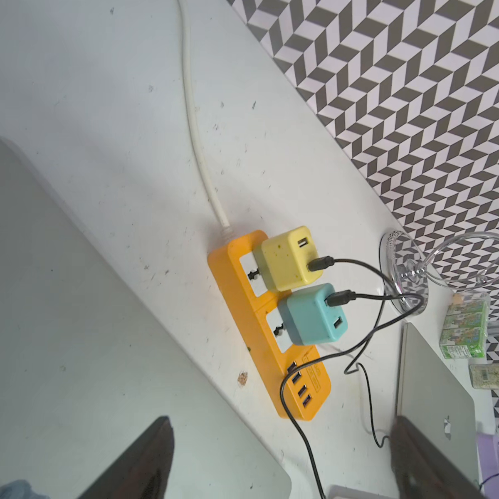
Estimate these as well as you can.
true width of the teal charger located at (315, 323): 5.0cm
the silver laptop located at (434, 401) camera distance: 45.5cm
